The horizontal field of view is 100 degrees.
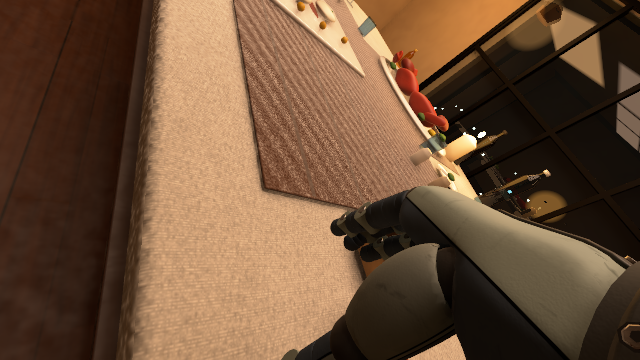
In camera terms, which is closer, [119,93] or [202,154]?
[202,154]

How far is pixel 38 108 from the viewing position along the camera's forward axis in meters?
0.930

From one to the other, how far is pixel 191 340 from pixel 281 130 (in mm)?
357

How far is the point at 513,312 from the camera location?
2.03 inches

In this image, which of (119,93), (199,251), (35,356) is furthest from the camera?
(119,93)

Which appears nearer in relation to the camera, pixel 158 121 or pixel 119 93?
pixel 158 121

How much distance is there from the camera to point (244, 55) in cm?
54.9

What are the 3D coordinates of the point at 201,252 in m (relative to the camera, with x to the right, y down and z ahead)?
(-0.126, 0.077, 0.286)

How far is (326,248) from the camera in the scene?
0.435 metres

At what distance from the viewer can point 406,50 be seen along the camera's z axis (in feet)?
13.973

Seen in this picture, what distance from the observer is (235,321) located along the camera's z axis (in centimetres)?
27.5

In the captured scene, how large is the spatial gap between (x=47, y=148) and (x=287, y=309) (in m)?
1.060

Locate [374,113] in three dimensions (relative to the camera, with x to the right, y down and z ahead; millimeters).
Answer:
(209, -255, 1034)

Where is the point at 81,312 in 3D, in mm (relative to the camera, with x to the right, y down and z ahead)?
(-663, 369, 751)

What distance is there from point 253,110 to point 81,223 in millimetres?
785

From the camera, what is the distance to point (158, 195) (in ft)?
0.936

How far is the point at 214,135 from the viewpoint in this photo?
0.387 metres

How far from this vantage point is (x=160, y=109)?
345mm

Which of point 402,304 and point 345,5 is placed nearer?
point 402,304

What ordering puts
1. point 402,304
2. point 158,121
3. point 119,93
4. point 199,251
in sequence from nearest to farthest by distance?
point 402,304 → point 199,251 → point 158,121 → point 119,93

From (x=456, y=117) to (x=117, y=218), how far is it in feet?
12.515

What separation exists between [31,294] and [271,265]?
2.626 feet

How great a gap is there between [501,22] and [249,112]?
4094 mm
